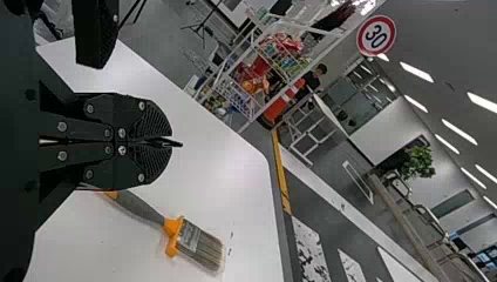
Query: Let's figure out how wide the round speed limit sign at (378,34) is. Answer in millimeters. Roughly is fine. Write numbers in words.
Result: Four hundred twenty-one millimetres
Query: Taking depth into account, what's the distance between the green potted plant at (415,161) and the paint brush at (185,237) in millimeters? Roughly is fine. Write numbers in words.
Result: Seven thousand five hundred twenty-eight millimetres
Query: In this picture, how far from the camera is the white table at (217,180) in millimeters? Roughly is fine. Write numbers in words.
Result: Five hundred seventy millimetres
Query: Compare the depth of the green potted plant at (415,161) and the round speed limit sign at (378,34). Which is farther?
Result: The green potted plant
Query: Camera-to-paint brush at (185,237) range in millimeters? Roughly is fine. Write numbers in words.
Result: Three hundred eighty millimetres
